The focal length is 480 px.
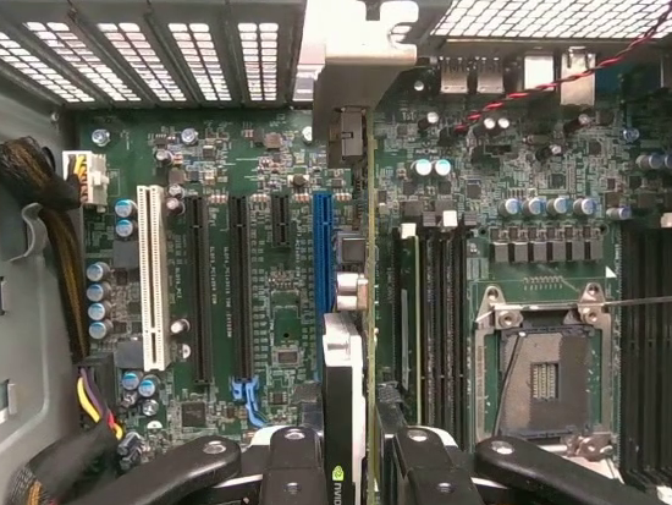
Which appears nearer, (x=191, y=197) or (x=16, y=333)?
(x=16, y=333)

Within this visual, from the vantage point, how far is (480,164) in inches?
9.78

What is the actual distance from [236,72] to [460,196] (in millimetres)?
127

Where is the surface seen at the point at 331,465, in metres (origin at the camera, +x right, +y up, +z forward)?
(-0.001, -0.056, 0.125)

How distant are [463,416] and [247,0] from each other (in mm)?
215

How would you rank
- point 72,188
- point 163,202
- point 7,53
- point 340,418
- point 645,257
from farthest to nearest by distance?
point 645,257
point 163,202
point 72,188
point 7,53
point 340,418

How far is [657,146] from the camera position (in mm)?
261

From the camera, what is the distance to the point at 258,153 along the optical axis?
0.235m

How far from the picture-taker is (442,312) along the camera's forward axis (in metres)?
0.246

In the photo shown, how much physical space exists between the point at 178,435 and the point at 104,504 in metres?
0.168

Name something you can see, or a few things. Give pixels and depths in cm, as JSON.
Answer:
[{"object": "motherboard", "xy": [273, 320], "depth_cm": 23.8}, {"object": "gpu", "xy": [343, 375], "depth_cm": 12.7}]

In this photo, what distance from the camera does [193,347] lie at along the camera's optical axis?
0.233 meters

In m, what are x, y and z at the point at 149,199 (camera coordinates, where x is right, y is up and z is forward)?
(-0.085, 0.024, 0.217)

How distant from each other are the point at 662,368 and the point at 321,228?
0.650 feet

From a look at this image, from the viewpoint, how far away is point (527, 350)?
0.830 feet

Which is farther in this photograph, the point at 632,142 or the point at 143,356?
the point at 632,142

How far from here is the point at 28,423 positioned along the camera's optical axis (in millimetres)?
185

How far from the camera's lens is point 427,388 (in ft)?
0.808
